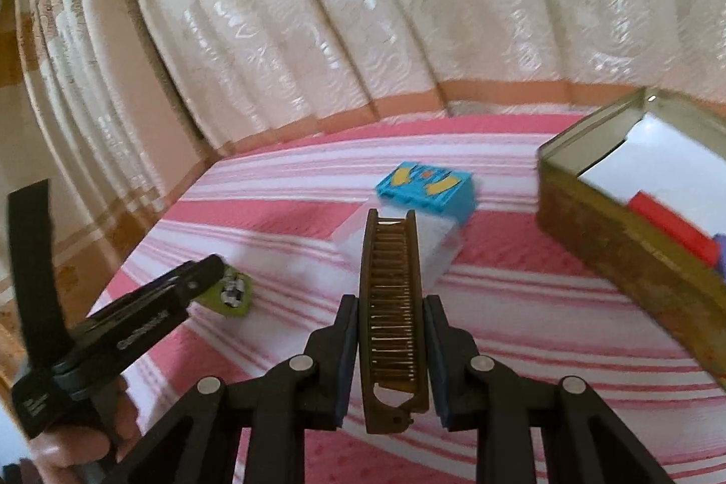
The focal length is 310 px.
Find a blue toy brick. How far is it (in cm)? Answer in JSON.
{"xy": [435, 190], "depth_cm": 20.6}
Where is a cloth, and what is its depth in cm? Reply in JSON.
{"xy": [541, 314], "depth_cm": 14.8}
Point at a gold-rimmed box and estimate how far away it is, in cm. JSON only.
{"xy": [622, 260], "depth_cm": 12.6}
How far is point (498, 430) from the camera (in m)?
0.053
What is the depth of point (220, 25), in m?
0.339
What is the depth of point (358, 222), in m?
0.226
